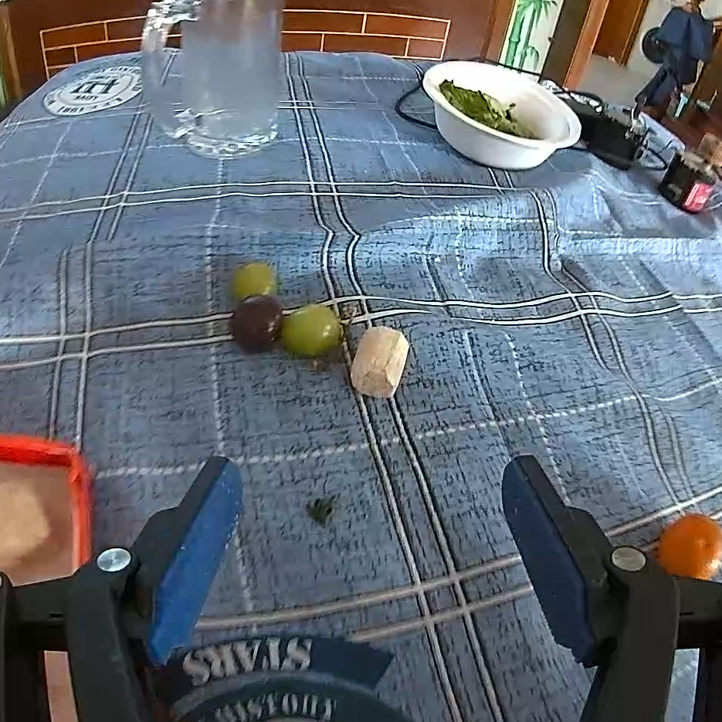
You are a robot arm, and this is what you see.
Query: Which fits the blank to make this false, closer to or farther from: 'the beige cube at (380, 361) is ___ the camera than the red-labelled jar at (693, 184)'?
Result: Farther from.
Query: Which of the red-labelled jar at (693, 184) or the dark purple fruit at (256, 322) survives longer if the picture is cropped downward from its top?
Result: The dark purple fruit.
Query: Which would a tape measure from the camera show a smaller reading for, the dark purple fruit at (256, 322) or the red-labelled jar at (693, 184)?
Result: The dark purple fruit.
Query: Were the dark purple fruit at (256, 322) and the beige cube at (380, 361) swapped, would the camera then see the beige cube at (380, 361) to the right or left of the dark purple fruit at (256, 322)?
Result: Left.
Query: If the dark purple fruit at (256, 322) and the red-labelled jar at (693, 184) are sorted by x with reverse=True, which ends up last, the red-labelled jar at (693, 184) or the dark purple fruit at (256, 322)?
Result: The dark purple fruit.
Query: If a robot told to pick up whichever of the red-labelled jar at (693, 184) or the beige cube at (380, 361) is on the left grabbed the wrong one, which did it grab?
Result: The red-labelled jar.
